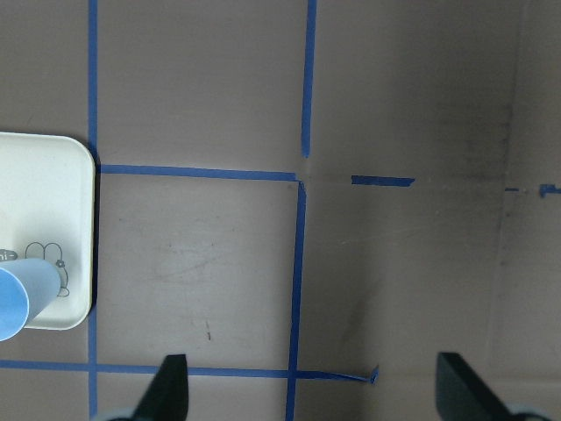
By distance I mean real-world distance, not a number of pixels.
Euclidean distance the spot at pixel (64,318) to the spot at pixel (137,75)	29.4 cm
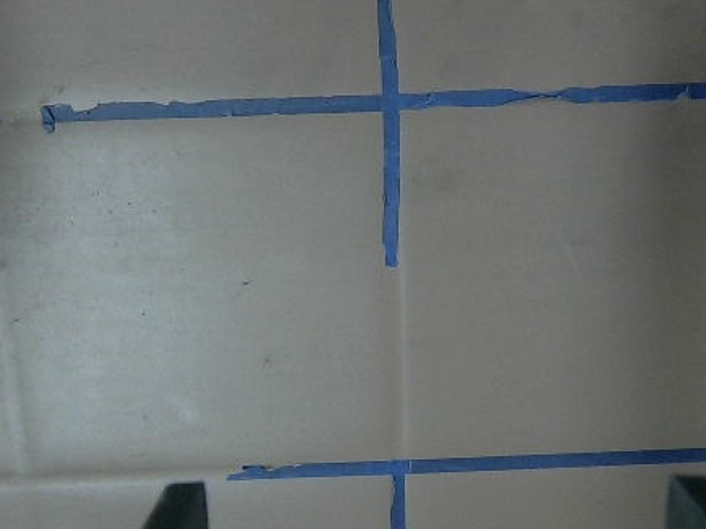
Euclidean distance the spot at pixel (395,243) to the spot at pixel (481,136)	8.4 cm
